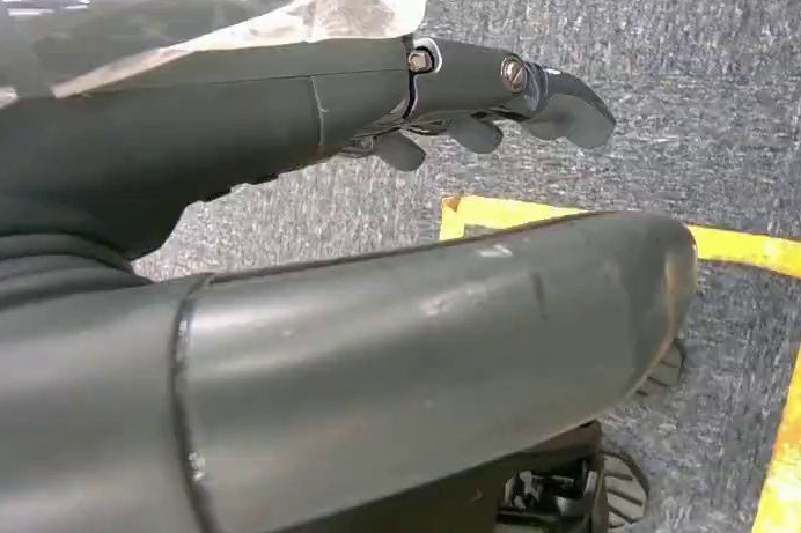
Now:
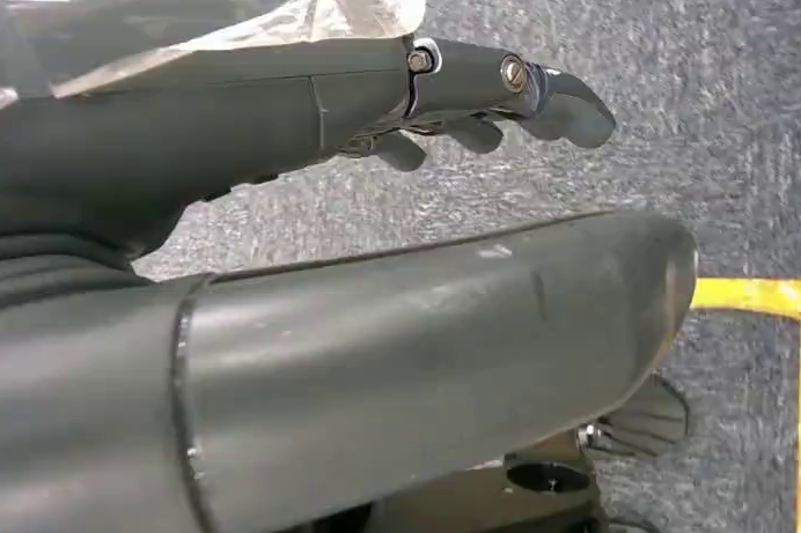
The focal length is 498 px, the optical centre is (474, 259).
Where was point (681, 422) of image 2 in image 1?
[675, 368]
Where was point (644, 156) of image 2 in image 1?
[685, 94]
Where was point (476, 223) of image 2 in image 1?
hidden
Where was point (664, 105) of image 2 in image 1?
[718, 41]
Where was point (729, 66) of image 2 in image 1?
[798, 4]
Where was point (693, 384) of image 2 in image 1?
[694, 333]
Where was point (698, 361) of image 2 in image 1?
[703, 311]
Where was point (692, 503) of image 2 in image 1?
[672, 442]
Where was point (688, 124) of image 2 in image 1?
[740, 64]
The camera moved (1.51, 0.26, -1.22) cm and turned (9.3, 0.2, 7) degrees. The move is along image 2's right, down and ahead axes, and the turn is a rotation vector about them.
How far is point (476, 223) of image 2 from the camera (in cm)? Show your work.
Match in image 1: hidden, so can't triangulate
Estimated depth ≈ 73.8 cm
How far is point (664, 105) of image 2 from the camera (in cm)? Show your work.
Match in image 1: (718, 41)
Lens distortion: small
Without the rotation = (718, 41) rotated by (-9.3, -0.2, -7) degrees = (680, 106)
Disparity in x = 680 − 664 = 16 px
Pixels from centre = 680 − 474 = 206 px
Depth = (focal length × move right − pixels from centre × move ahead) ÷ disparity = (498 × 1.51 − 206 × (-1.22)) ÷ 16 = (751.98 − (-251.32)) ÷ 16 = 1003.3 ÷ 16 = 62.7 cm
